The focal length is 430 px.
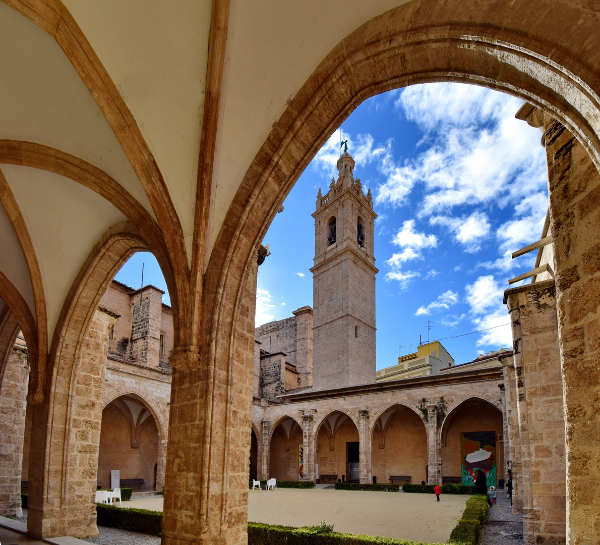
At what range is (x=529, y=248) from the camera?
552 centimetres

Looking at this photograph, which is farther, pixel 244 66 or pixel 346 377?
pixel 346 377

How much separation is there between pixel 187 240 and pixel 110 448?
1362 cm

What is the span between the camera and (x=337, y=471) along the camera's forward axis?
65.1ft

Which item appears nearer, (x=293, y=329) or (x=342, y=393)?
(x=342, y=393)

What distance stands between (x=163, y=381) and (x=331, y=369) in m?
9.42

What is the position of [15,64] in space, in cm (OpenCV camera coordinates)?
(-284, -207, 426)

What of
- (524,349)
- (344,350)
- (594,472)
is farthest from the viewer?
(344,350)

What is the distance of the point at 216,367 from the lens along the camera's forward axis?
14.6 ft

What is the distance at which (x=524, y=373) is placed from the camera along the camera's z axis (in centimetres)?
602

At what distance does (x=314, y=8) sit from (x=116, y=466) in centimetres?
1645

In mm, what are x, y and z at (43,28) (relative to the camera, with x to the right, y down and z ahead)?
(-2267, -2151, 3766)

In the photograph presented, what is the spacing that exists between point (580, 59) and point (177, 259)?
406 centimetres

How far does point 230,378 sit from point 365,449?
14.0 metres

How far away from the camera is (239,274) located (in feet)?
16.1

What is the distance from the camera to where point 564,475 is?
5.35m

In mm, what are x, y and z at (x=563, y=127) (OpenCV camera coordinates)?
(1587, -872, 2566)

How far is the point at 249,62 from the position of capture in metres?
4.14

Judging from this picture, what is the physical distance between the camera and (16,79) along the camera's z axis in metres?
4.41

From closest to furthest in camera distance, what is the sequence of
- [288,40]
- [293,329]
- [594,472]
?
1. [594,472]
2. [288,40]
3. [293,329]

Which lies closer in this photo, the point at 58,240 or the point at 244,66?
the point at 244,66

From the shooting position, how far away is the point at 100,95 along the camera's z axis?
13.9 ft

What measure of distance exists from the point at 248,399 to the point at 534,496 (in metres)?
3.98
